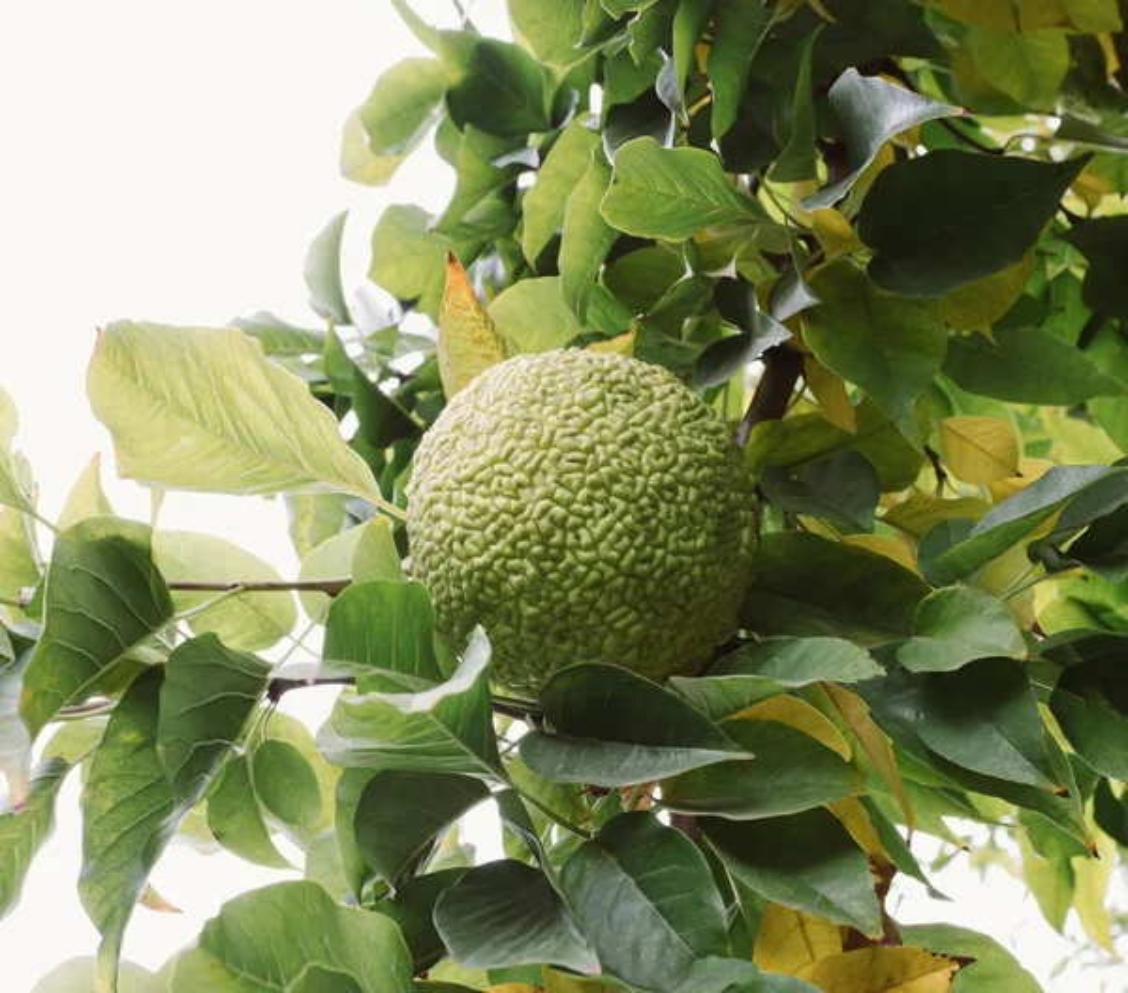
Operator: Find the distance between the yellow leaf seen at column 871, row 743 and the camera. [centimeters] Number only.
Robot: 58.1
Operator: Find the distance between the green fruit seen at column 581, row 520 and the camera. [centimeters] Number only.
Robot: 55.7
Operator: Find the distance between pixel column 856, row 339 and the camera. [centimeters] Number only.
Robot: 62.3
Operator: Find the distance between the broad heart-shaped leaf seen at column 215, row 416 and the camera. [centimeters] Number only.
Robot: 57.0
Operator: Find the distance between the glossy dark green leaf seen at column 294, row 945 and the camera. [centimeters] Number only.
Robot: 50.7
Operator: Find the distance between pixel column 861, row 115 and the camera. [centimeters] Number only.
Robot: 59.6
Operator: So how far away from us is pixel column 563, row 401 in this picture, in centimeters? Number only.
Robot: 57.9
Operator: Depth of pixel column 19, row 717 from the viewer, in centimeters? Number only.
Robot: 52.7
